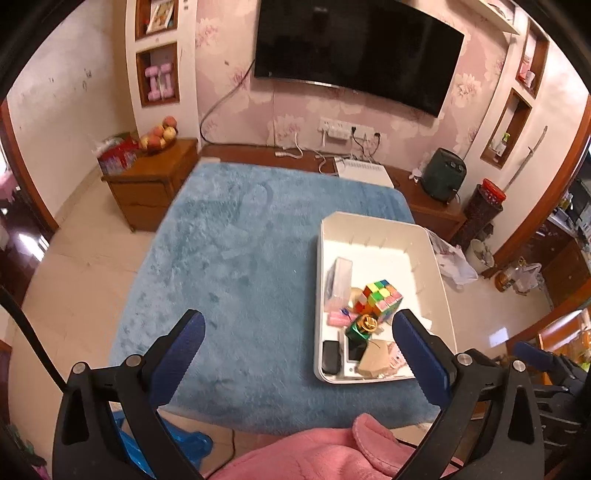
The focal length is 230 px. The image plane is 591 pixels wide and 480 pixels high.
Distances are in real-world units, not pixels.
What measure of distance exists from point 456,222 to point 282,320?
4.506 feet

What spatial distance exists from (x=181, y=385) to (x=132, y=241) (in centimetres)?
127.7

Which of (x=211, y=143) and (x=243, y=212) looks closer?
(x=243, y=212)

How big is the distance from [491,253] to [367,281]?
157.4cm

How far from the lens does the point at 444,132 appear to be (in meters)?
1.112

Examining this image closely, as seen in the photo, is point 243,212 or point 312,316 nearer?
point 312,316

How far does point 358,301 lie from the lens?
0.376m

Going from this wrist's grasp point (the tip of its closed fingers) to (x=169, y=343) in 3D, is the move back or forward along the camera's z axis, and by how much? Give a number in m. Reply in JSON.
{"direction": "back", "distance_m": 0.053}

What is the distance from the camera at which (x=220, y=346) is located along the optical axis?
1.110 feet

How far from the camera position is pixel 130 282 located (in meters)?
1.029

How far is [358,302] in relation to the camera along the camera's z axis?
0.378 metres

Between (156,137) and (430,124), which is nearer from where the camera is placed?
(156,137)

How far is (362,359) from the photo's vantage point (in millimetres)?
305

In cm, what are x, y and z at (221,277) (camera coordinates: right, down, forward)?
(-14.4, 5.9, 42.0)

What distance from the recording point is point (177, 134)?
43.56 inches

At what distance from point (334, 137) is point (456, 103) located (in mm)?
855

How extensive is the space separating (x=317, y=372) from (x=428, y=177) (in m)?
1.376

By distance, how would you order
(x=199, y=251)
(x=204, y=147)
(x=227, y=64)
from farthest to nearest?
(x=204, y=147), (x=227, y=64), (x=199, y=251)

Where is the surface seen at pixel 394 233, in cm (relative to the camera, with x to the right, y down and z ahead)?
(21.8, -2.9, 47.1)

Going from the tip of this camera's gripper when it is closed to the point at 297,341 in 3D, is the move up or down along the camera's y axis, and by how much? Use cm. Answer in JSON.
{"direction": "down", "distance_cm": 12.6}

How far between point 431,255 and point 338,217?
21.4 cm

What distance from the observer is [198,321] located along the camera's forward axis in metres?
0.103

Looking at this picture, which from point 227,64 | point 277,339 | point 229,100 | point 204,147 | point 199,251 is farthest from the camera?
point 204,147

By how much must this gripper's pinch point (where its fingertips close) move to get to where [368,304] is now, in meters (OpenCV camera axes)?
(0.120, 0.059, 0.222)

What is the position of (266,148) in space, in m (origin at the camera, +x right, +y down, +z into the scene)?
(-0.179, -0.600, 1.296)

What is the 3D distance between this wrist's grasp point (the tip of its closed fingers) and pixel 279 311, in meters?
0.276

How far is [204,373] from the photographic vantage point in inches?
12.03
